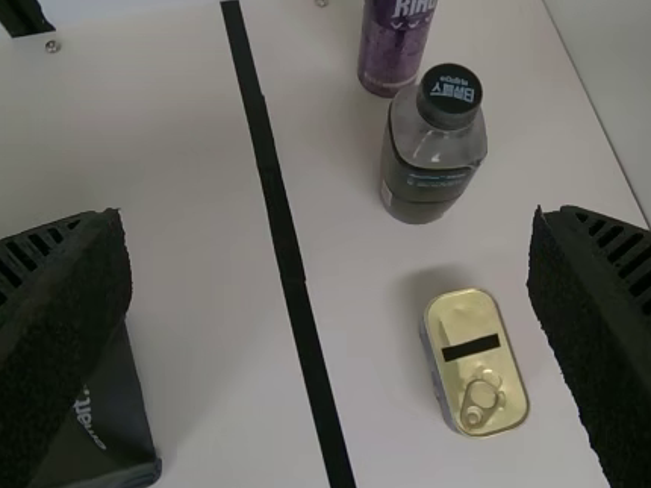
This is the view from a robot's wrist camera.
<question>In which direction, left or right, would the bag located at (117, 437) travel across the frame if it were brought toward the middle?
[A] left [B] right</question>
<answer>B</answer>
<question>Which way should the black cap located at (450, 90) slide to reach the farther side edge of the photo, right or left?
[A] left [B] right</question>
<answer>A</answer>
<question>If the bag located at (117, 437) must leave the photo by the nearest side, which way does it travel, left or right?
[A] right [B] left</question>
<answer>B</answer>
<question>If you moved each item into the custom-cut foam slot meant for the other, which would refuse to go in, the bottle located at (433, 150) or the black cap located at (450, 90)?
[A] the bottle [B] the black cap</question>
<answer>A</answer>
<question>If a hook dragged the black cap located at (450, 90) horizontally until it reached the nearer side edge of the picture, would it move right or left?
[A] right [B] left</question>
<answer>A</answer>
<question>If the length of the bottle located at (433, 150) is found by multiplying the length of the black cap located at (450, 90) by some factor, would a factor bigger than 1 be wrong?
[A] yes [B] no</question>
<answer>B</answer>
